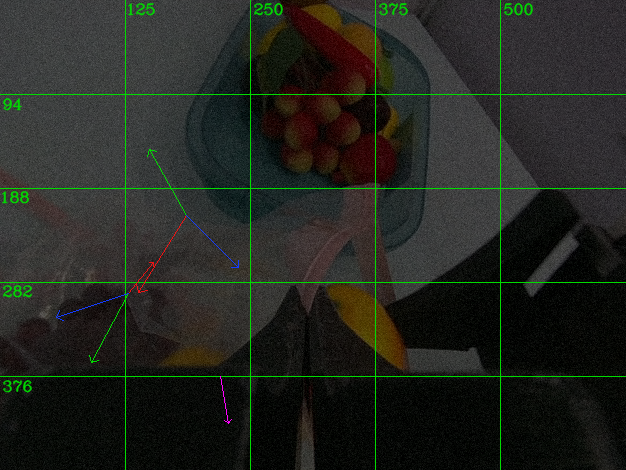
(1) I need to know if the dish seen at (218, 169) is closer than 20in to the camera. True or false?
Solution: true
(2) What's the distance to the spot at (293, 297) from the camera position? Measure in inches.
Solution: 5.1in
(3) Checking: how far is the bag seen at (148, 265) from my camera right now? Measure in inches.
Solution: 13.9in
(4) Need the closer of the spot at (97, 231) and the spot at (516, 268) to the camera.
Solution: the spot at (516, 268)
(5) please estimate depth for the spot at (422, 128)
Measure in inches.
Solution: 19.6in
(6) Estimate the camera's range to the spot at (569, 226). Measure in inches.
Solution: 6.9in
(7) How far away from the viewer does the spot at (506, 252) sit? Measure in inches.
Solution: 7.4in
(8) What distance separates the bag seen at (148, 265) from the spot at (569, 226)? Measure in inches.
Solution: 12.1in
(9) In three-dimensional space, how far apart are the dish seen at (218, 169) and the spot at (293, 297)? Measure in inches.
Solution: 9.5in
